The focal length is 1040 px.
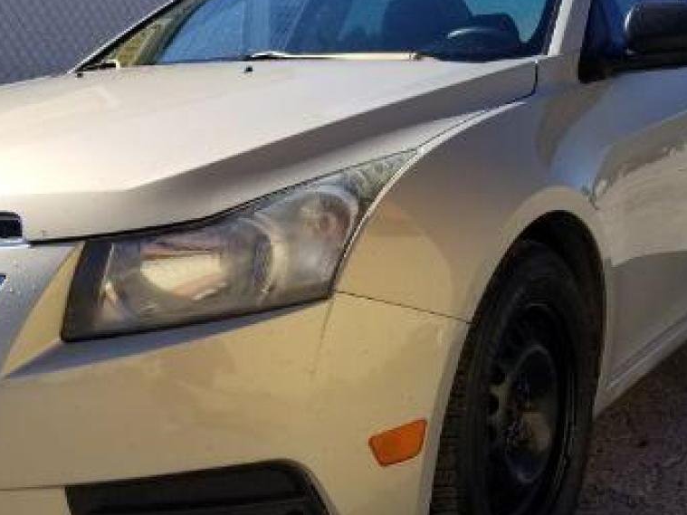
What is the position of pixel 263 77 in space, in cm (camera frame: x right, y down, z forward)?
(-19, -44, 252)

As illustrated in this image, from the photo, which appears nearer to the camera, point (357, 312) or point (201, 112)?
point (357, 312)

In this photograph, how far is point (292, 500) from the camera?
1.75 metres

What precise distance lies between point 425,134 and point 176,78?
3.13 ft

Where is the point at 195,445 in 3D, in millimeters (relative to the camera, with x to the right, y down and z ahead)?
(-240, 303, 1680)

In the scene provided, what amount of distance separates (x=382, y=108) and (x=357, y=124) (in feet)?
0.31

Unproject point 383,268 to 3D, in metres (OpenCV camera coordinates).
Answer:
(0.07, 0.02, 1.79)

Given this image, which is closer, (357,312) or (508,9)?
(357,312)

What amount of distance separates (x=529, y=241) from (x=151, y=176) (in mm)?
849

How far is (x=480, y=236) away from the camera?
6.46 feet

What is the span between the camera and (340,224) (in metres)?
1.77

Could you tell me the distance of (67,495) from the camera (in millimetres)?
1693

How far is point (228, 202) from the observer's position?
5.71 feet

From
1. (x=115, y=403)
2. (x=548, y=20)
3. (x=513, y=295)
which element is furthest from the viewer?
(x=548, y=20)

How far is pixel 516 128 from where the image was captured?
222 centimetres

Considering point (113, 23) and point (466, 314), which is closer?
point (466, 314)

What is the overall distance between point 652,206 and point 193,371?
159 centimetres

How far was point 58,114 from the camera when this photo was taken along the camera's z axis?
230cm

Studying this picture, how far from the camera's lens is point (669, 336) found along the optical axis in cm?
313

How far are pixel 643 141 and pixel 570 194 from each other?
1.82 feet

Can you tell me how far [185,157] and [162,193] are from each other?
127mm

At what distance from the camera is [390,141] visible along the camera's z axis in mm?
1961

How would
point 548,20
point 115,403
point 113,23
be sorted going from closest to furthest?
point 115,403
point 548,20
point 113,23
